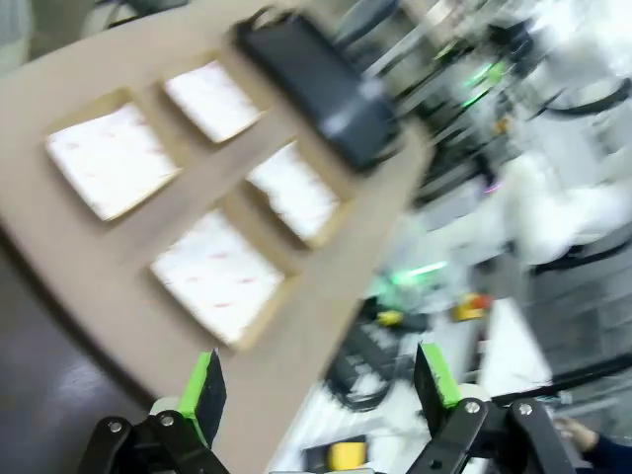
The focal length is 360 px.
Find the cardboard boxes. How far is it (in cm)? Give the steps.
Position in the image: (218, 276)
Opposite edges: (188, 230), (270, 318)
Span in the image = √((270 − 188)² + (318 − 230)²) = 120 px
Physical span ≈ 14.6 cm
Distance from the camera = focal length × physical span / span in the image = 360 × 14.6 / 120 = 43.8 cm
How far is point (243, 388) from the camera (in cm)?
38.1
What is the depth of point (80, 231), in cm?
32.8
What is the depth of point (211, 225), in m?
0.43
